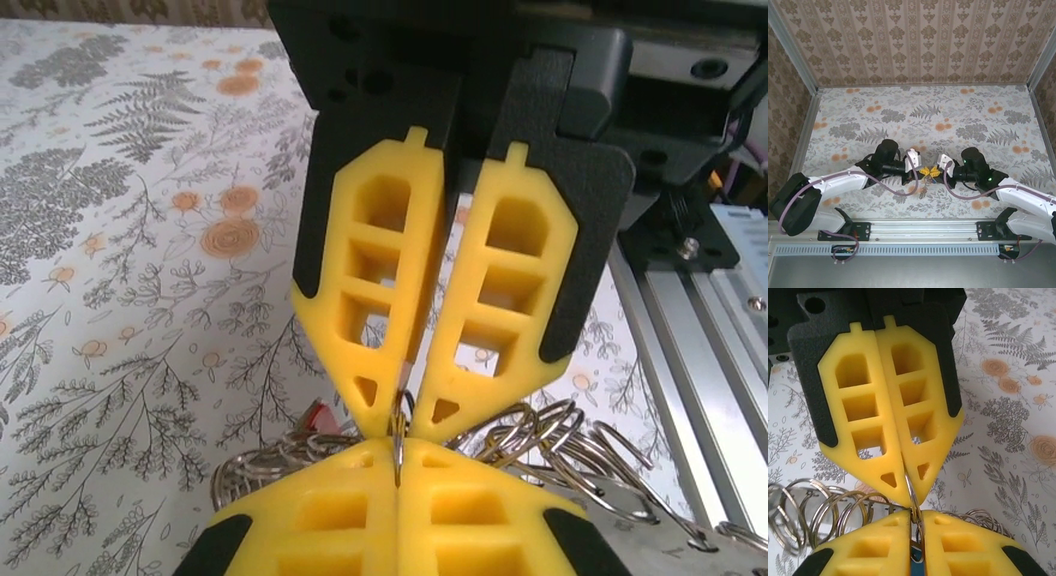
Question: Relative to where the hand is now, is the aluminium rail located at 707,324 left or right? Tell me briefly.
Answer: Easy: right.

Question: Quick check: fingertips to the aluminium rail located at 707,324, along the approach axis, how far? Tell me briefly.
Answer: About 6.8 inches, forward only.

